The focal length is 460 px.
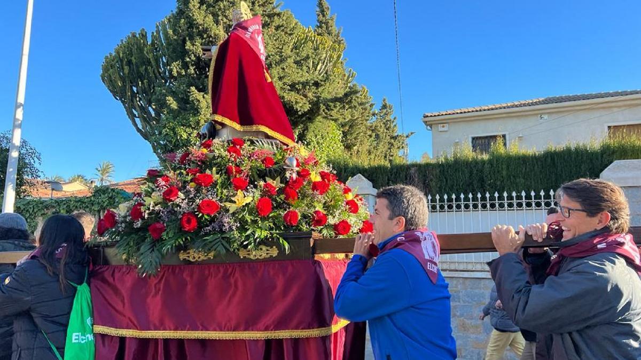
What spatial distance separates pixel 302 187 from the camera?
2.48 m

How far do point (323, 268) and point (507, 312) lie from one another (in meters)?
0.90

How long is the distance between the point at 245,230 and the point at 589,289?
4.77ft

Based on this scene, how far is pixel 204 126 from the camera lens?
3.23 m

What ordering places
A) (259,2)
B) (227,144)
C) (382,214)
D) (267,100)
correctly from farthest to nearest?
(259,2) > (267,100) > (227,144) > (382,214)

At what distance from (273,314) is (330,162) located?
28.5ft

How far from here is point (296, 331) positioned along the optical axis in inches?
85.7

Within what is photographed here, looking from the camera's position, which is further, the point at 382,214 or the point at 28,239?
the point at 28,239

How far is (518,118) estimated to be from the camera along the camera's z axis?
661 inches

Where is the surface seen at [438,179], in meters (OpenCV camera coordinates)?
(2.47, -0.01, 9.52)

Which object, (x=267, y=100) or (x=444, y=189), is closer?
(x=267, y=100)

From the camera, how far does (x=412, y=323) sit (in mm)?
1834

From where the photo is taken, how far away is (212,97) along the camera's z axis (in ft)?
10.1

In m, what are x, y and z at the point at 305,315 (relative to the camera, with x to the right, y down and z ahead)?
(-0.07, 0.65, 2.18)

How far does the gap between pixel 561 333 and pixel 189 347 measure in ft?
5.65

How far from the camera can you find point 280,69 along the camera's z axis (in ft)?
40.5

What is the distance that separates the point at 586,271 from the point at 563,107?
54.5 ft

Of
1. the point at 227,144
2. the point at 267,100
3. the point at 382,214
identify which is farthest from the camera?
the point at 267,100

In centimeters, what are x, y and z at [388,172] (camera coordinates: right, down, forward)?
(146, -16, 986)

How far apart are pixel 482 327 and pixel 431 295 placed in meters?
4.86

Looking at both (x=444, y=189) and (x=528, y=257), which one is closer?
(x=528, y=257)

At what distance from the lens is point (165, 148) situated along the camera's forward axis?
12.1 meters

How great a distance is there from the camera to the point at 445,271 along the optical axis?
6.57 meters
